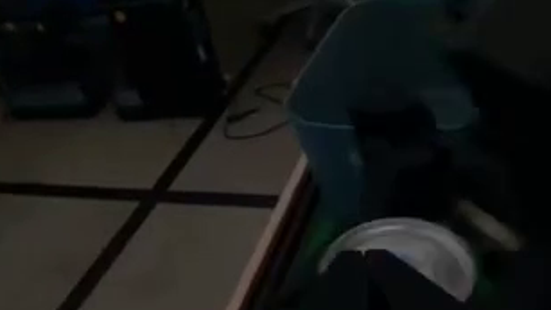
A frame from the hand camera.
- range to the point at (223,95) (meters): 2.67
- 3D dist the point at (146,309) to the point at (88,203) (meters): 0.68
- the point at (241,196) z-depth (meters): 2.03
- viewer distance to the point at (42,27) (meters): 2.64
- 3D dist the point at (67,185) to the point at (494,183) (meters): 2.33
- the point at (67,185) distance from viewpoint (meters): 2.35
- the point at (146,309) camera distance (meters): 1.67
